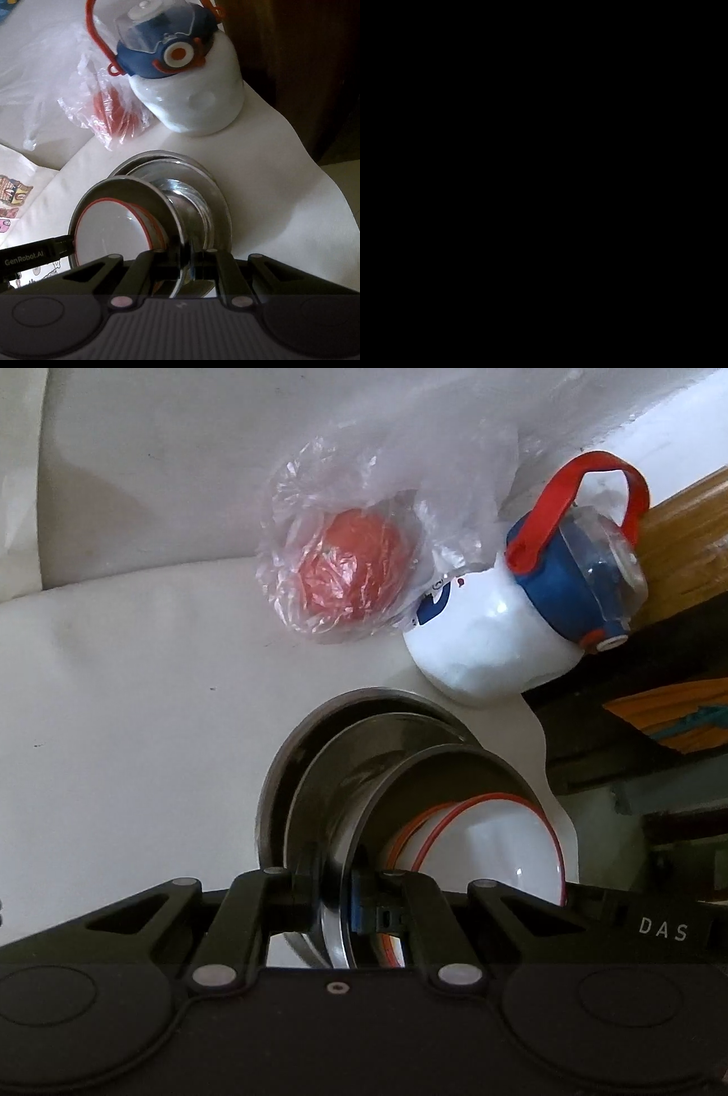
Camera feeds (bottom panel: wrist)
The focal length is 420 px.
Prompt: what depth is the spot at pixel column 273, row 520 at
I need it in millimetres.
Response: About 198 millimetres

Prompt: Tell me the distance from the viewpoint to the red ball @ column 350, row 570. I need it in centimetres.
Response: About 21 centimetres

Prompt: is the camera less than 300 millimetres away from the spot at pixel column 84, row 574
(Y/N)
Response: Y

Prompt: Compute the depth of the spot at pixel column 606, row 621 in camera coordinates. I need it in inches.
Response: About 8 inches

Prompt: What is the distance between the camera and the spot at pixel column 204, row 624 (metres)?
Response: About 0.21 metres

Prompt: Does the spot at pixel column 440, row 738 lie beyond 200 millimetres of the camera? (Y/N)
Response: Y

